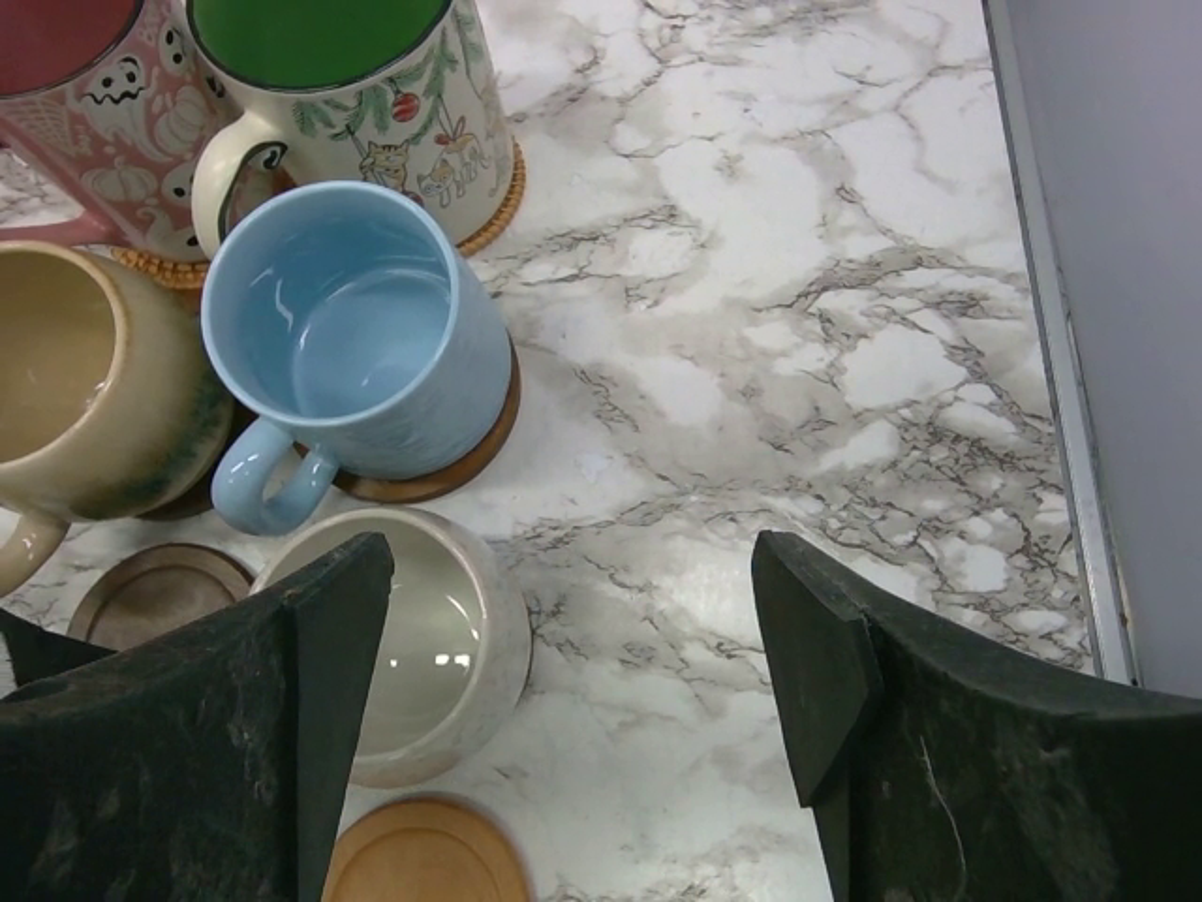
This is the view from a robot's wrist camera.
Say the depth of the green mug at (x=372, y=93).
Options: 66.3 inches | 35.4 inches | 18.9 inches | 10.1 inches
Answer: 10.1 inches
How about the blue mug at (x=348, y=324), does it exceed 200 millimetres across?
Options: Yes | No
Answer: No
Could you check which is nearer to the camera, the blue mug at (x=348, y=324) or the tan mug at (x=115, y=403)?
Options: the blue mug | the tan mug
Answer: the tan mug
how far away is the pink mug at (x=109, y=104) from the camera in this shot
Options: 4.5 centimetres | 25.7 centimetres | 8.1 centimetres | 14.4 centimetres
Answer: 25.7 centimetres
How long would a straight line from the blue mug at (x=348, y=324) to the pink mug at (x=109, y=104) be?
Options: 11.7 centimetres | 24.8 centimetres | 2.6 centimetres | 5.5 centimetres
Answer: 11.7 centimetres
